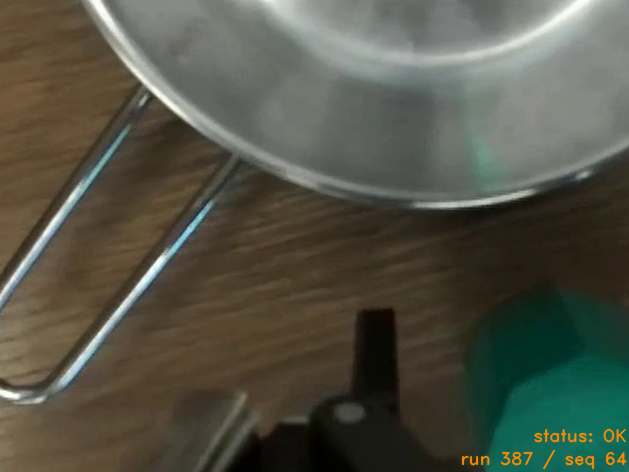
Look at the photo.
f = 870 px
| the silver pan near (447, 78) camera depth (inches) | 6.7 |
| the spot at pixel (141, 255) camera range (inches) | 7.5 |
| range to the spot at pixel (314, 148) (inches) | 6.3 |
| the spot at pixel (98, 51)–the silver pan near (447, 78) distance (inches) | 2.8 |
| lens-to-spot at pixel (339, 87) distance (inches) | 6.7 |
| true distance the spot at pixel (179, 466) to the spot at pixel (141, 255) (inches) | 3.4 |
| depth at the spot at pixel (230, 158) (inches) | 6.8 |
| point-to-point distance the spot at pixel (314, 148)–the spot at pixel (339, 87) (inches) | 0.7 |
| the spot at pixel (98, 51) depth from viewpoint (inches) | 7.1 |
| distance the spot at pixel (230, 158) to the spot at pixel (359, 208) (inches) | 1.1 |
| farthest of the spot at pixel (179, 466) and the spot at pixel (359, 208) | spot at pixel (359, 208) |
